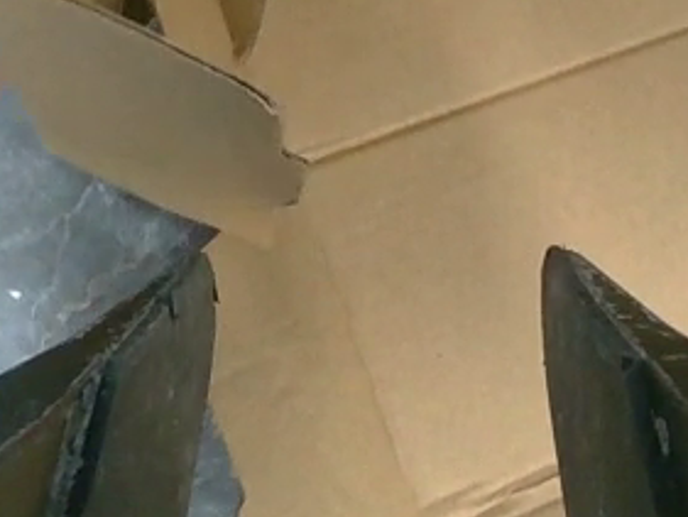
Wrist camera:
[request] What distance is pixel (579,177) from the camera at? A rough figure will do.
[reply] Pixel (579,177) sits about 9 inches away.
[request] What's the camera depth reading for pixel (383,67)? A rough figure will do.
[reply] I'd say 9 inches.
[request] Are the camera and pixel (304,162) separated by more than 4.1 inches?
[reply] Yes.
[request] Does pixel (99,459) or pixel (601,106) sit farther from the camera?
[reply] Pixel (601,106) is farther.
[request] What's the distance to pixel (23,113) from the camera position? A rough figure will do.
[reply] Maybe 8 inches.
